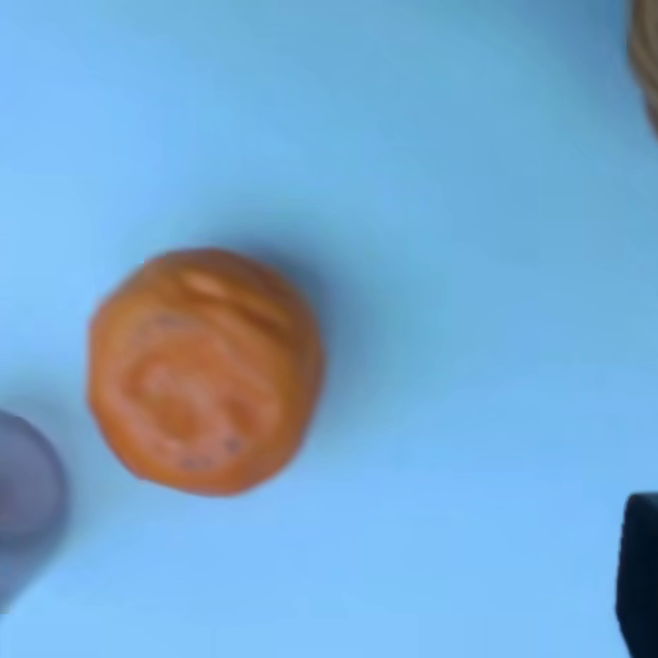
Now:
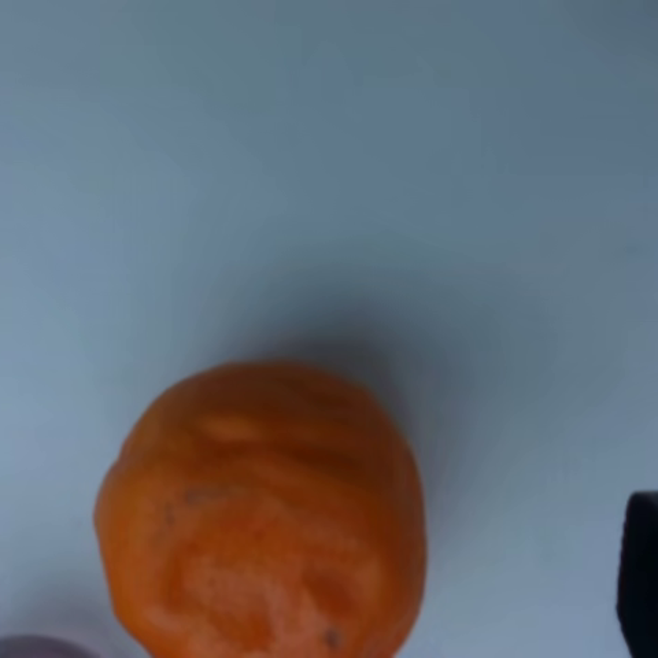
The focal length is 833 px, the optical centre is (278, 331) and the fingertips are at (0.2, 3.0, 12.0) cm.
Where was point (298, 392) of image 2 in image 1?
[259, 277]
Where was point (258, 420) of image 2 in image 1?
[227, 285]
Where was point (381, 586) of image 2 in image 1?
[276, 422]
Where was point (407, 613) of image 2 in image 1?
[289, 450]
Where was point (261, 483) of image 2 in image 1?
[215, 326]
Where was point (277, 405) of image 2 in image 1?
[242, 280]
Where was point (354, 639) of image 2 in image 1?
[248, 450]
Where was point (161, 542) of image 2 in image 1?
[134, 346]
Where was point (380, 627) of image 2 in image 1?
[268, 449]
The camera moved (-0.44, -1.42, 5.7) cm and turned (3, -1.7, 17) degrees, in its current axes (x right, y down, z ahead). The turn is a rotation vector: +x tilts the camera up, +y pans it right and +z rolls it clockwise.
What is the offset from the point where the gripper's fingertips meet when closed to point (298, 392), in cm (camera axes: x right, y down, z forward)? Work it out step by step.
In image 1: (259, 277)
Lens distortion: small
Without the rotation = (259, 277) rotated by (-3, 1.7, -17) degrees = (275, 324)
Disparity in y = 324 - 392 = -68 px
Pixels from centre = 324 - 331 = -7 px
Depth = (focal length * move down - pixels from centre * move ahead) / disparity = (833 * (-1.42) - (-7) * 5.7) / (-68) = (-1182.86 - (-39.9)) / (-68) = -1142.96 / (-68) = 16.8 cm
Right of the camera = (x - centre x) * depth / focal length = (298 - 278) * 16.8 / 833 = 0.4 cm
Down from the camera = (y - centre y) * depth / focal length = (392 - 331) * 16.8 / 833 = 1.2 cm
Offset = (right, down, depth) - fingertips = (0.4, 1.2, 16.8) - (0.2, 3.0, 12.0) = (0.2, -1.8, 4.8) cm
Between the fingers? no
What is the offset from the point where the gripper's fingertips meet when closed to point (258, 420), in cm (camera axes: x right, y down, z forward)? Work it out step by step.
In image 1: (227, 285)
Lens distortion: small
Without the rotation = (227, 285) rotated by (-3, 1.7, -17) degrees = (247, 341)
Disparity in y = 341 - 420 = -79 px
Pixels from centre = 341 - 331 = 10 px
Depth = (focal length * move down - pixels from centre * move ahead) / disparity = (833 * (-1.42) - 10 * 5.7) / (-79) = (-1182.86 - 57) / (-79) = -1239.86 / (-79) = 15.7 cm
Right of the camera = (x - centre x) * depth / focal length = (258 - 278) * 15.7 / 833 = -0.4 cm
Down from the camera = (y - centre y) * depth / focal length = (420 - 331) * 15.7 / 833 = 1.7 cm
Offset = (right, down, depth) - fingertips = (-0.4, 1.7, 15.7) - (0.2, 3.0, 12.0) = (-0.6, -1.3, 3.7) cm
Between the fingers? no
